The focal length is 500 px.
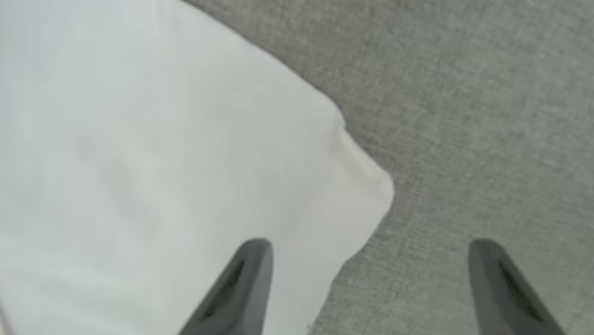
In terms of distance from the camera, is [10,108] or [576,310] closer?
[10,108]

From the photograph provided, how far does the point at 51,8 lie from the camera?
0.430 feet

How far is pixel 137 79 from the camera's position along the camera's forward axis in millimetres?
136

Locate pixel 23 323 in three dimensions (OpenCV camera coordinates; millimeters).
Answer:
(-80, 46, 151)

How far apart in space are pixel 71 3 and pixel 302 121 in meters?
0.06

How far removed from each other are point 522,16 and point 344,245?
85 mm

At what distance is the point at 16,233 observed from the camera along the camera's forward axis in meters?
0.14

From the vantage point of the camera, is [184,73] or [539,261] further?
[539,261]

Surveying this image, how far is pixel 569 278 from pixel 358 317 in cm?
7.8

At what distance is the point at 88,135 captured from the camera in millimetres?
138

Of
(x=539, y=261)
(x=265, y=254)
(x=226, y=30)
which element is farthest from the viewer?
(x=539, y=261)

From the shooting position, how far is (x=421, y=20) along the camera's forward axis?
0.14 meters

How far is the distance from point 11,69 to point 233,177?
0.06 metres

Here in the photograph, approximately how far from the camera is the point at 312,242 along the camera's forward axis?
0.15 meters

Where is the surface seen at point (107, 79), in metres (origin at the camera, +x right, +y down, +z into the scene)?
(-0.048, -0.022, 0.136)

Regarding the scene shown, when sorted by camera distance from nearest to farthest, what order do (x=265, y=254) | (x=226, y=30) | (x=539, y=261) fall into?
(x=265, y=254) → (x=226, y=30) → (x=539, y=261)

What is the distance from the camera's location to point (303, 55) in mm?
138

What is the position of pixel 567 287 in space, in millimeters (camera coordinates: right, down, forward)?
(97, 43, 164)

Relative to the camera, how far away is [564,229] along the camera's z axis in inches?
6.22

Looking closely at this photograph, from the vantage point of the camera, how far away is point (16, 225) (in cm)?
14.3

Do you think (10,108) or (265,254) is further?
(10,108)
